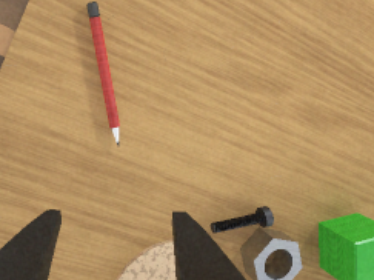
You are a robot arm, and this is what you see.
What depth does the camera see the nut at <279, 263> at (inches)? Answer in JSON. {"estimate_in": 12.7}
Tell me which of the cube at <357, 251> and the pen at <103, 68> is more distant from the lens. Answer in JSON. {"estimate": "cube"}
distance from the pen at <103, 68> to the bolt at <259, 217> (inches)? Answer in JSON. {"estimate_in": 6.4}
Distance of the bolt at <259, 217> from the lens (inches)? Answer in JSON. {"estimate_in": 12.0}
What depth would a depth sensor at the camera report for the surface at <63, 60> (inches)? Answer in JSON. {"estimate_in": 9.4}
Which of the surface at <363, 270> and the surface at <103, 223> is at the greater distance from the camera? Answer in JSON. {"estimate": "surface at <363, 270>"}
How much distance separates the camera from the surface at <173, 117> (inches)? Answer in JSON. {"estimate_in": 10.8}
